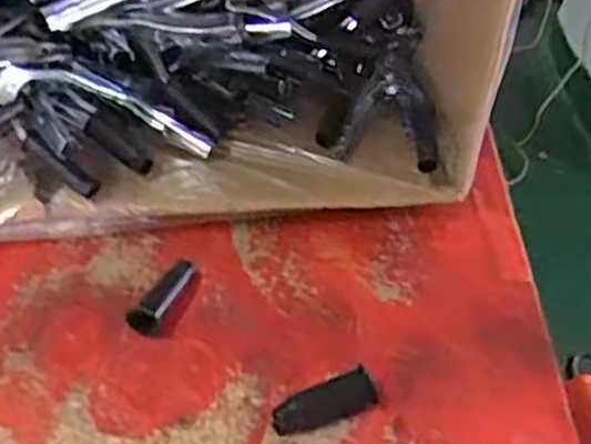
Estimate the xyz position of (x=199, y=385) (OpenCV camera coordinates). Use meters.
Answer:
(-0.061, 0.101, 0.518)

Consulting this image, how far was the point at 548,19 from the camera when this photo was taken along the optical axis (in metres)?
2.050

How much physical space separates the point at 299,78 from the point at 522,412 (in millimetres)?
343

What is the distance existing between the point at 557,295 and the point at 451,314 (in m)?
1.443

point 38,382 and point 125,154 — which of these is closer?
point 38,382

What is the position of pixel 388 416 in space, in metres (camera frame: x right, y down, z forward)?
(0.056, 0.116, 0.510)

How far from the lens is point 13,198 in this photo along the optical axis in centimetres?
58.9

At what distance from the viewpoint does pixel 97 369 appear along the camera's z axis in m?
0.521

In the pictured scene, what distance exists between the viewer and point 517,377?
529 mm

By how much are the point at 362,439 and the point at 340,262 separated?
144 mm

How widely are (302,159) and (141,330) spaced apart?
0.635 ft

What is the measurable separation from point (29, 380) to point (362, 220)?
0.869ft

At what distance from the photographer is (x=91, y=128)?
62.9 centimetres

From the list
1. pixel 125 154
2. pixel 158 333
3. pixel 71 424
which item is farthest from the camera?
pixel 125 154

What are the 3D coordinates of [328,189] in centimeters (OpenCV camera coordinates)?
(2.5, -2.7, 63.3)

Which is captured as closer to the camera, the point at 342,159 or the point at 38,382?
the point at 38,382

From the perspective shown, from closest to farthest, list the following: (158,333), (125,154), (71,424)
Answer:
(71,424) → (158,333) → (125,154)

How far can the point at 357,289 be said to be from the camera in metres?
0.585

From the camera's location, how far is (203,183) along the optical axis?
2.057 ft

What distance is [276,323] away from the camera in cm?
55.7

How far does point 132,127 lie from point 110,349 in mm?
186

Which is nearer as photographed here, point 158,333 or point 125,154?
point 158,333

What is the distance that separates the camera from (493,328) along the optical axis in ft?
1.846
